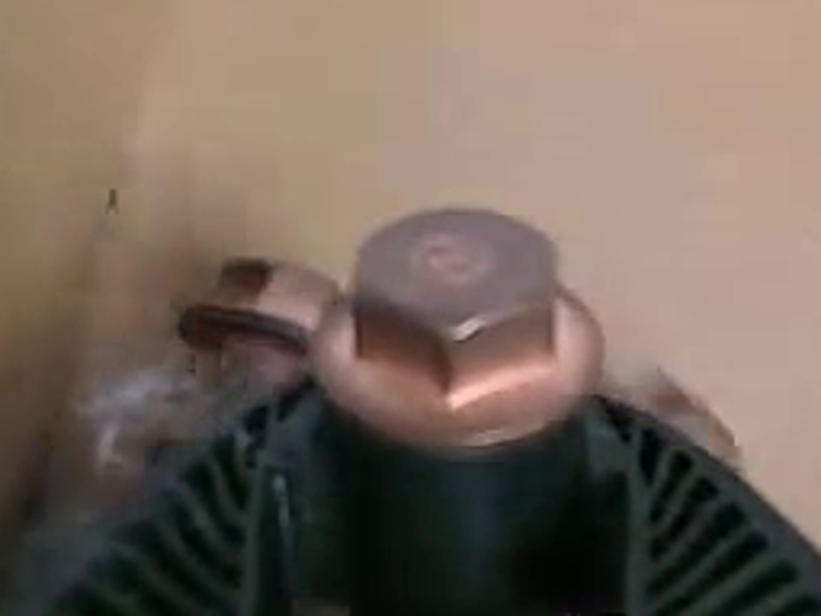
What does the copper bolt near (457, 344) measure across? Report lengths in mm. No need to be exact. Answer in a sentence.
The width across the copper bolt near (457, 344) works out to 18 millimeters.
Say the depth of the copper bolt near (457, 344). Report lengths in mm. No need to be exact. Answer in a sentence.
Judging by eye, the copper bolt near (457, 344) is 95 millimeters from the camera.
